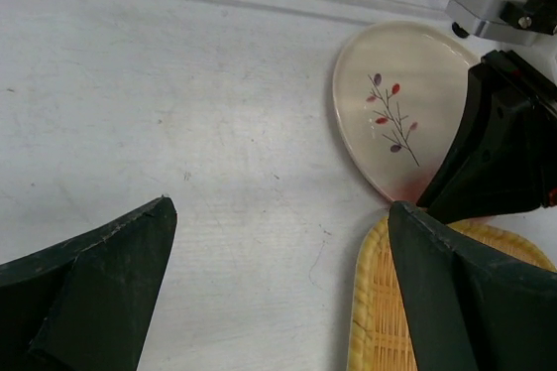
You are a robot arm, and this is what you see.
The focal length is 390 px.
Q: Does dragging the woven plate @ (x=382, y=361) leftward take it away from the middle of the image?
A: no
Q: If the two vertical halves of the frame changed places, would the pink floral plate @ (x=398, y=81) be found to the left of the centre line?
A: yes
